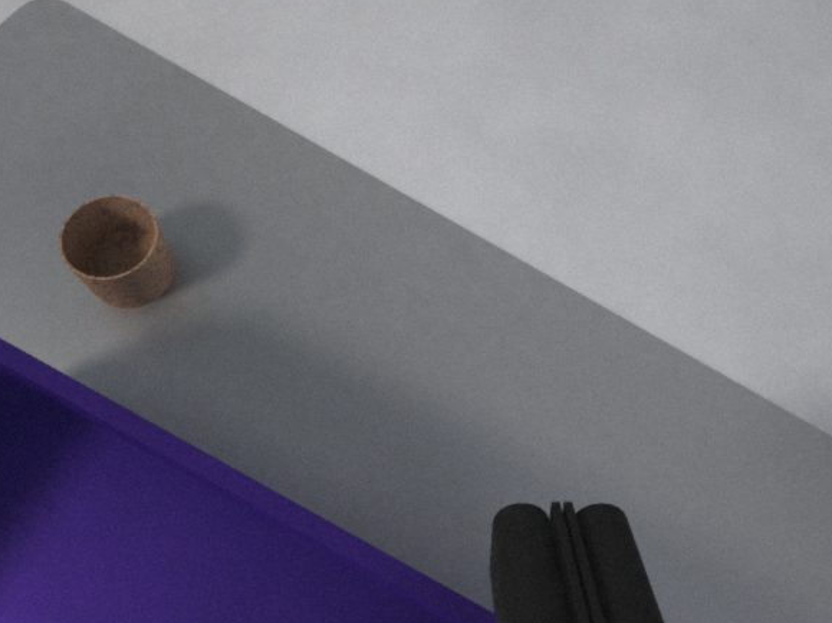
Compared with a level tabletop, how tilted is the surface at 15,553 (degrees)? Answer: 0
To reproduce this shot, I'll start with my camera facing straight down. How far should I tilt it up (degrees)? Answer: 22
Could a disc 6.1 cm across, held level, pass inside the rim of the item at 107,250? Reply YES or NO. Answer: NO
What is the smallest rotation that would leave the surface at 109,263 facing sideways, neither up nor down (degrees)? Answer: 90
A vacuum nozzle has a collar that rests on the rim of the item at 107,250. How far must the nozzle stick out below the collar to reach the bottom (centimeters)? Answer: 2.6
